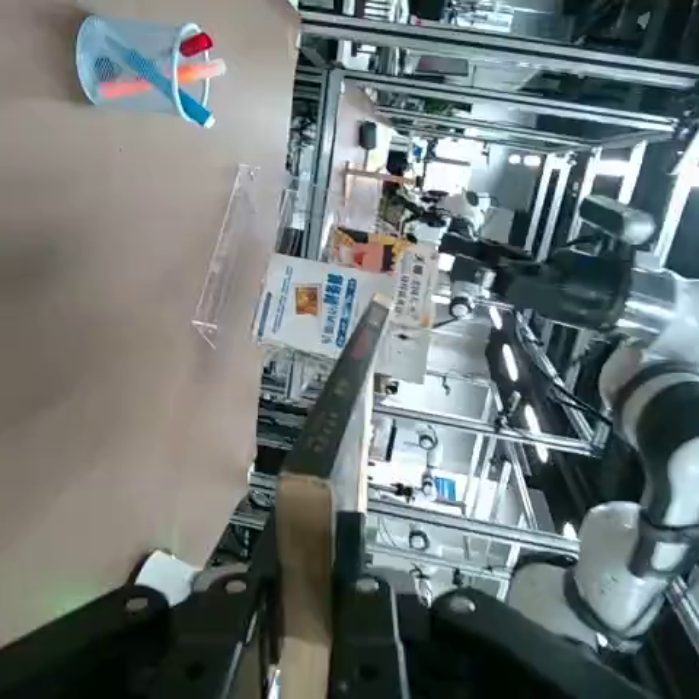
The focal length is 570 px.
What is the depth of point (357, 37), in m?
1.22
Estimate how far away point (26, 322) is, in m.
0.53
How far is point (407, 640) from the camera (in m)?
0.10
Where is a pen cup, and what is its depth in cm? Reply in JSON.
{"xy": [133, 66], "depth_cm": 54.2}
